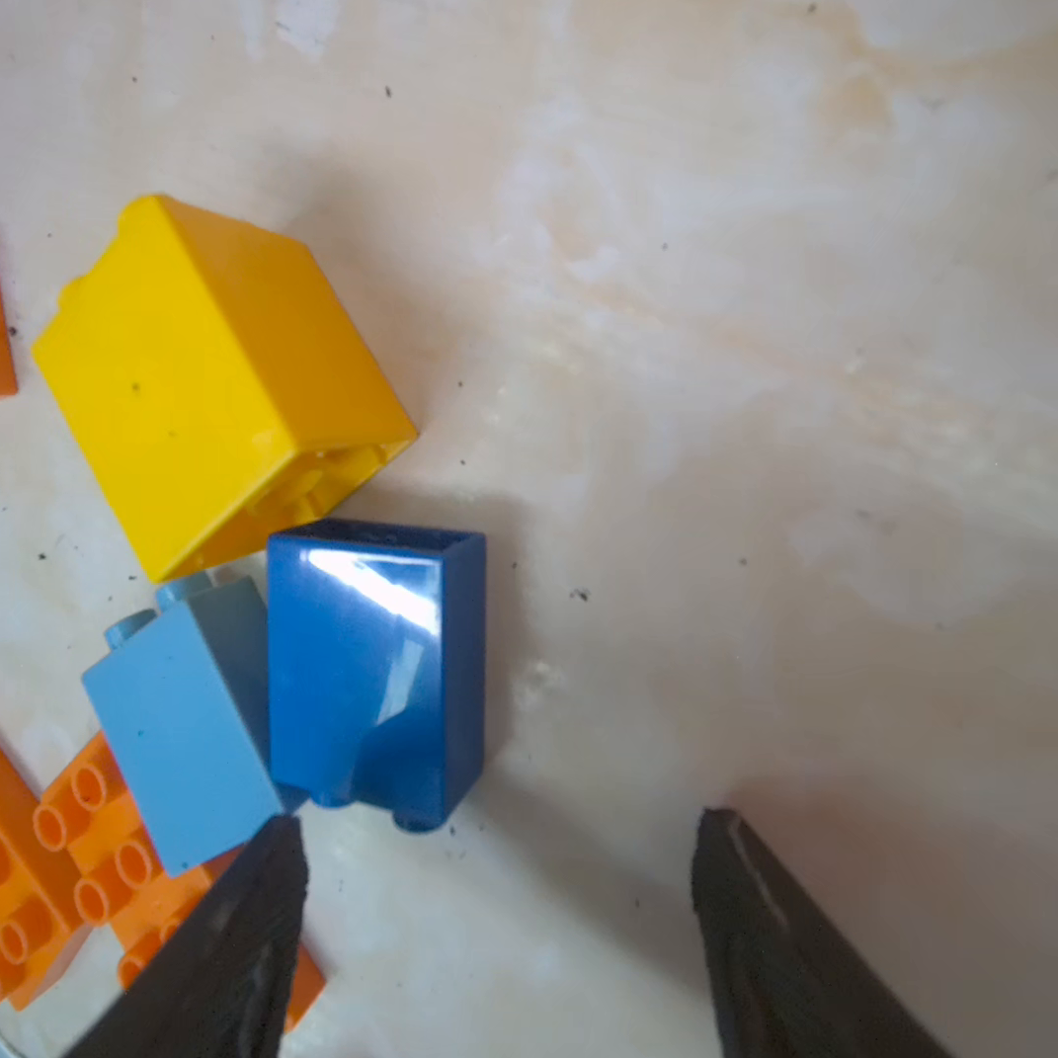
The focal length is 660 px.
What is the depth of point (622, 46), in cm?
9.4
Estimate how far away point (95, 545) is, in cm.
14.1
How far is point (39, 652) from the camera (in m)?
0.151
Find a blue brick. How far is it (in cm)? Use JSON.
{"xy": [373, 590], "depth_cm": 9.7}
